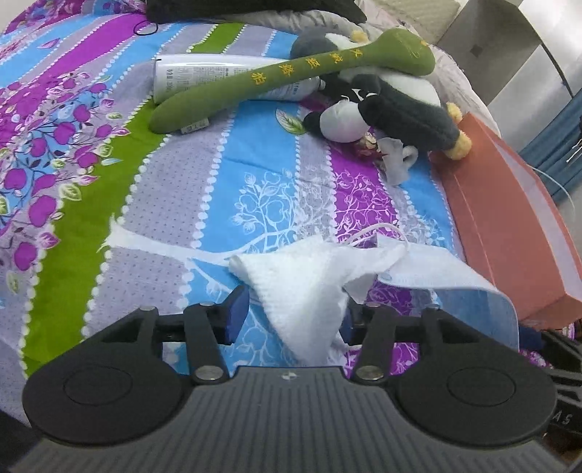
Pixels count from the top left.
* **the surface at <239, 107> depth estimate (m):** 0.30
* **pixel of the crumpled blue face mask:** Not in frame
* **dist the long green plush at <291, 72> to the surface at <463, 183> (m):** 0.29
